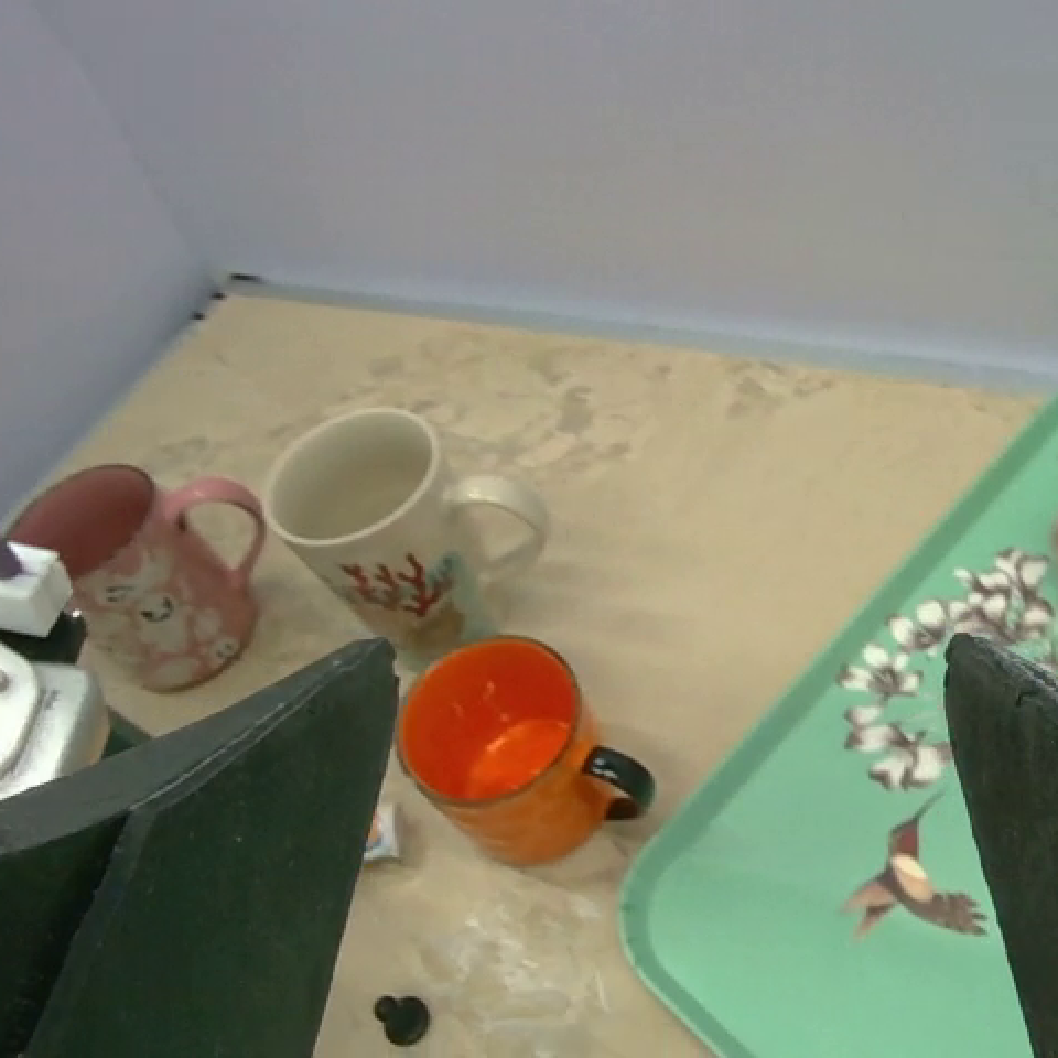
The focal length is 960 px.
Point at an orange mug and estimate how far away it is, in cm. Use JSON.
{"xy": [521, 695], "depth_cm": 49.2}
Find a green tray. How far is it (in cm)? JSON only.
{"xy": [794, 981], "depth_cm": 42.2}
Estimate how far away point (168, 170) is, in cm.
82.3
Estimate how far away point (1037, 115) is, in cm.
51.7
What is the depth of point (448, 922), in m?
0.47
